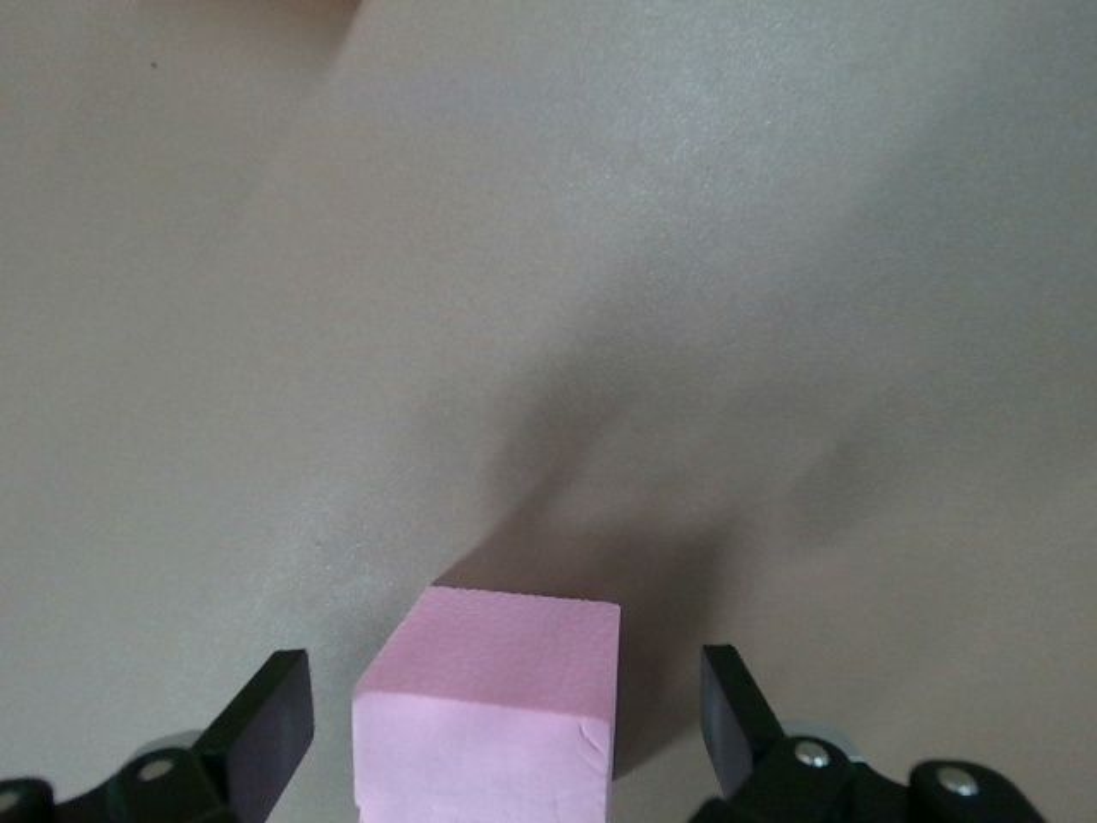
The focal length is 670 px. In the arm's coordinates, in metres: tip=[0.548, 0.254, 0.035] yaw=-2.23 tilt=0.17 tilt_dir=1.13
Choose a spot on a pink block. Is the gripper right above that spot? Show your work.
Pink block: pixel (485, 702)
Where the gripper would land: (509, 655)
Error right in the picture ≈ 0.002 m
Error up in the picture ≈ 0.005 m (measured in the arm's xy plane; from this camera angle, the point appears below the landing spot)
Picture right, in the arm's axes = (cos(yaw), sin(yaw)) = (cos(-2.23), sin(-2.23)) = (-0.612, -0.790)
Picture up, in the arm's axes = (-sin(yaw), cos(yaw)) = (0.790, -0.612)
Move = error right × picture right + error up × picture up = 0.002 × (-0.612, -0.790) + 0.005 × (0.790, -0.612) = (0.003, -0.005) m
Goal = tip + move = (0.548, 0.254) + (0.003, -0.005) = (0.551, 0.249) m
Length of the move = √(0.003² + (-0.005)²) = 0.006 m
Lined up (within 0.02 m)? 0.006 < 0.02, so yes
